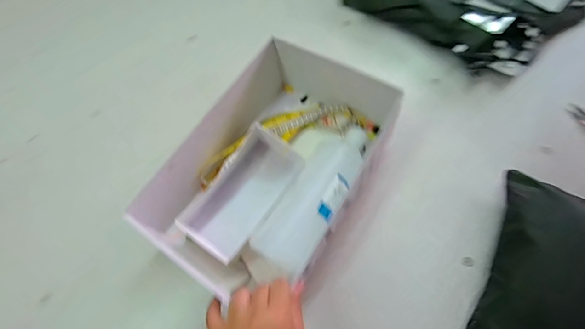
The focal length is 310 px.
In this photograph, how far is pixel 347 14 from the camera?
2.188 feet

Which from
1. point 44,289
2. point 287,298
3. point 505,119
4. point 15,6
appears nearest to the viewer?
point 287,298

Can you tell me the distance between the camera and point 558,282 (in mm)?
419

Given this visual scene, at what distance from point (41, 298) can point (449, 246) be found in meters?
0.672

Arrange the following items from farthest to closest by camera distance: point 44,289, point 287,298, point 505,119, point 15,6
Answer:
point 15,6, point 505,119, point 44,289, point 287,298

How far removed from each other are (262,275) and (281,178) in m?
0.147

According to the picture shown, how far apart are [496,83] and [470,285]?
370mm

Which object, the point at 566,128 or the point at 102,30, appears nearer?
the point at 566,128

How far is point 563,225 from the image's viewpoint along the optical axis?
443 millimetres

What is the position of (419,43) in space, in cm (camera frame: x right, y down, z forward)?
(25.1, -24.0, 61.6)

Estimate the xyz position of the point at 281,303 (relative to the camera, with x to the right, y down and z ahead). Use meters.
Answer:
(-0.011, 0.139, 0.312)

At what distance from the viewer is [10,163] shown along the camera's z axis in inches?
23.77

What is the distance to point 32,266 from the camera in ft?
1.769

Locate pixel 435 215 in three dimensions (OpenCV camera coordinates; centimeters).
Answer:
(23.9, 8.5, 52.0)

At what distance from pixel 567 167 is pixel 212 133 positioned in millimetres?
600

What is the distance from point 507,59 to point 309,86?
38.6 cm

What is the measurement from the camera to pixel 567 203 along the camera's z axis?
1.490 ft

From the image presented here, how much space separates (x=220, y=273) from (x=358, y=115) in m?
0.330

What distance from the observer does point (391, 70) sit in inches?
24.87

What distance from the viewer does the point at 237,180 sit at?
486 mm

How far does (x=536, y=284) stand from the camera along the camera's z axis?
16.55 inches

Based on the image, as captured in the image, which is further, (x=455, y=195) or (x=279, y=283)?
(x=455, y=195)

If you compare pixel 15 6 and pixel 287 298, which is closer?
pixel 287 298
